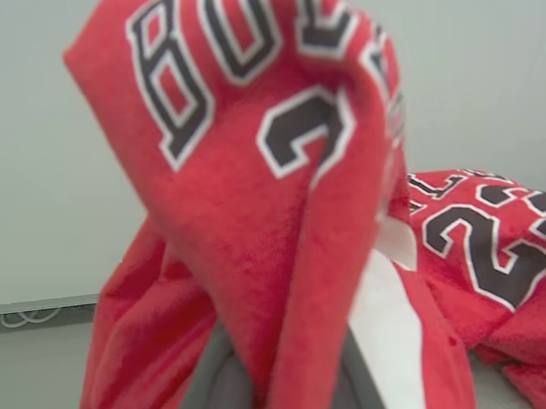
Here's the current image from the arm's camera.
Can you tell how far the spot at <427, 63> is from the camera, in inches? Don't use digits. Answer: twenty-six inches
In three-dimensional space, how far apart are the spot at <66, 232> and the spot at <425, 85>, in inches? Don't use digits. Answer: twenty-four inches
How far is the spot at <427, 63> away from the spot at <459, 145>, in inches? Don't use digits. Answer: seven inches
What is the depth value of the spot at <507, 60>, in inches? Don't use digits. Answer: twenty-seven inches
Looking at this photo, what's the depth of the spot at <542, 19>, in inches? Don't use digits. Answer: twenty-six inches
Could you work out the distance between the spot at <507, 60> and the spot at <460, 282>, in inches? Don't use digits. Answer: twenty-three inches
